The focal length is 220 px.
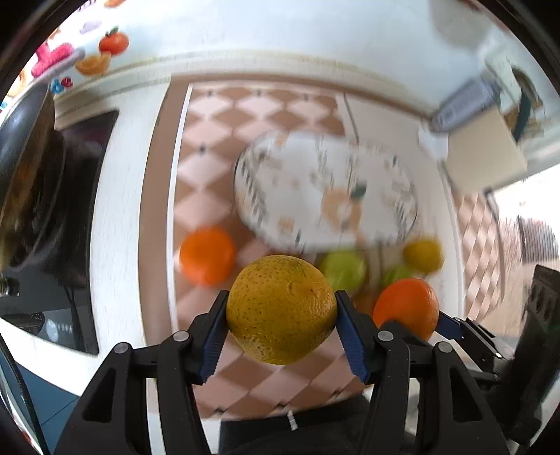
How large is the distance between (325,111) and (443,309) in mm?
430

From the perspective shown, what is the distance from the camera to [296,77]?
0.33m

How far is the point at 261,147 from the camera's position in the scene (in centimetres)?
26.6

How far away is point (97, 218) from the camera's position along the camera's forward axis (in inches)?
8.67

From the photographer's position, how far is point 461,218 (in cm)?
36.4

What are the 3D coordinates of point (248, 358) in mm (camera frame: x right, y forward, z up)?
(-41, 234, -150)

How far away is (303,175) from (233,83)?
0.726 feet

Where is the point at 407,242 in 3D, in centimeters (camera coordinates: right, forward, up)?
(21.0, 31.2, -0.8)

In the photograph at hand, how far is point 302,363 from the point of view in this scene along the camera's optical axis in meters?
0.24

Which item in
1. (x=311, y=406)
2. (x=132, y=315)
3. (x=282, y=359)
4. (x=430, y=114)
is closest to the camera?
(x=282, y=359)

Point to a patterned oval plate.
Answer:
(326, 196)

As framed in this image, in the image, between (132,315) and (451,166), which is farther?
(451,166)

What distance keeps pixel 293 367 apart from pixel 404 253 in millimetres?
237

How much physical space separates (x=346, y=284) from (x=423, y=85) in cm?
50.0

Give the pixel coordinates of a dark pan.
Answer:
[32, 182]

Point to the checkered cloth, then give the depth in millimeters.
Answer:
(210, 165), 268 millimeters

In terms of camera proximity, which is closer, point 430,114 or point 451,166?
point 451,166

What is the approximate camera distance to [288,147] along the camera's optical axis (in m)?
0.28

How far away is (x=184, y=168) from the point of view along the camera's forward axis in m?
0.26

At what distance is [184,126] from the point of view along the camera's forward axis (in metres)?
0.27
